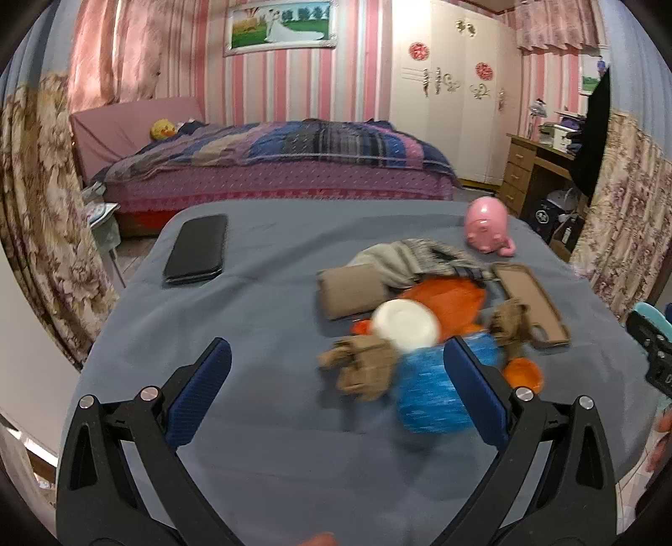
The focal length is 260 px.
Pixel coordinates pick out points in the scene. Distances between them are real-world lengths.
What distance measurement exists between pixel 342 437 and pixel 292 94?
3234 mm

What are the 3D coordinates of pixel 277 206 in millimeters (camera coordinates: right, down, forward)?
(-105, -110, 452)

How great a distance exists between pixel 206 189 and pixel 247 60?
91.83 inches

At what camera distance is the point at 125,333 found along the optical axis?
20.1cm

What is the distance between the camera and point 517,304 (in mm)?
200

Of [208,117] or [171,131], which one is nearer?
[171,131]

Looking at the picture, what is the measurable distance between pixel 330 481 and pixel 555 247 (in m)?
2.095

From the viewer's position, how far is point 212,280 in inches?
10.72

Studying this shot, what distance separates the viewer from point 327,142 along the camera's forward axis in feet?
3.775

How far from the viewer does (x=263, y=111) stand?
262.1cm

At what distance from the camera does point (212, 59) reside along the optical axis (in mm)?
2136

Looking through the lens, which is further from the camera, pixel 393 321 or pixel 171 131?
pixel 171 131

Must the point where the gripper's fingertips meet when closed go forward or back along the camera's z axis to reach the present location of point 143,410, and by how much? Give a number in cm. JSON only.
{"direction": "back", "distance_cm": 7.9}

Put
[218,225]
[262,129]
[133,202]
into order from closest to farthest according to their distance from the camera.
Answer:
[218,225] < [133,202] < [262,129]

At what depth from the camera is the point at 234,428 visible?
0.150m

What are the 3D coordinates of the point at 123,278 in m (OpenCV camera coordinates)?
(-0.899, 0.048, 0.827)

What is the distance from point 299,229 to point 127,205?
1.484 meters

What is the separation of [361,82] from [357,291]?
10.233ft

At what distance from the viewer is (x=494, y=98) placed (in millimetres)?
1964

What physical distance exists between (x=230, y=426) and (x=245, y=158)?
1.203m

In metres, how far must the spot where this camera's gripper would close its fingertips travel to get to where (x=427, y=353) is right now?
0.073

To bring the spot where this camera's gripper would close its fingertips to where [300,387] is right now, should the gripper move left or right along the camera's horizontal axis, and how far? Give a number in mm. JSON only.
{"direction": "left", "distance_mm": 27}

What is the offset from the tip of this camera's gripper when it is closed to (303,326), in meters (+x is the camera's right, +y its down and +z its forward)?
(-0.030, 0.020, 0.106)

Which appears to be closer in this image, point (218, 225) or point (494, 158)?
point (218, 225)

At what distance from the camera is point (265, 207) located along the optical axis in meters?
0.445

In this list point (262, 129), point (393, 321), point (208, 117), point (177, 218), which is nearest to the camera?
point (393, 321)

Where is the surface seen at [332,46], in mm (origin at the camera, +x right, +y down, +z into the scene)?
(-40, -2520, 2165)
